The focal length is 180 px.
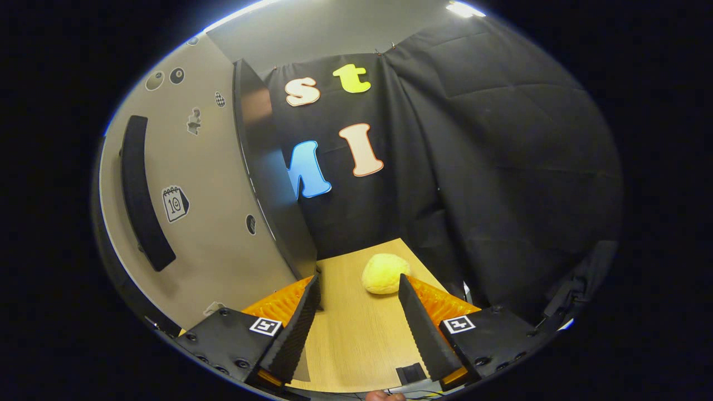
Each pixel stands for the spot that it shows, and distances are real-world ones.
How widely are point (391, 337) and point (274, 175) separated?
0.618 metres

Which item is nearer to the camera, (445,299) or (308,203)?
(445,299)

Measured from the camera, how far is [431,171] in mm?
774

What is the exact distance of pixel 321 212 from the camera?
2.790 feet

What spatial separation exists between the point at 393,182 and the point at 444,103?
51.0 centimetres

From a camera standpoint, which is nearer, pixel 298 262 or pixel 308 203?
pixel 298 262

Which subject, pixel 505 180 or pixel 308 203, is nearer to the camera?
pixel 505 180

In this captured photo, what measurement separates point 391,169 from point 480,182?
442 millimetres

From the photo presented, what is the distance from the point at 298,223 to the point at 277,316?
1.832 feet

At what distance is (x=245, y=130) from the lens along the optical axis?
0.310 metres

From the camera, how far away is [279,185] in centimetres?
50.6

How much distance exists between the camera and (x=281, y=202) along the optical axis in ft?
1.589

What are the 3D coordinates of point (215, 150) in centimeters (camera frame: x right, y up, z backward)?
(-24.0, 10.5, -21.7)

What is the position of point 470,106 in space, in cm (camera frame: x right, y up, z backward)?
(44.4, 43.9, -48.5)

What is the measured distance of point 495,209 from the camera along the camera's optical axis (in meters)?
0.539

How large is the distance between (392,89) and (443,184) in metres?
0.630

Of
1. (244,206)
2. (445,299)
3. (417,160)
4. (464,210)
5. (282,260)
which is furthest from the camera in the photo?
(417,160)

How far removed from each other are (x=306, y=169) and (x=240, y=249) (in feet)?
2.030

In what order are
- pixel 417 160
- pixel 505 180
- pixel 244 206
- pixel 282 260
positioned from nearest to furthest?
1. pixel 244 206
2. pixel 282 260
3. pixel 505 180
4. pixel 417 160

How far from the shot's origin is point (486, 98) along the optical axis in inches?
16.24

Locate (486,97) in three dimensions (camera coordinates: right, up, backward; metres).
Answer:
(0.486, 0.463, -0.413)

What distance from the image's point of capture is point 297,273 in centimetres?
41.7

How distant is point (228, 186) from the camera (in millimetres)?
248
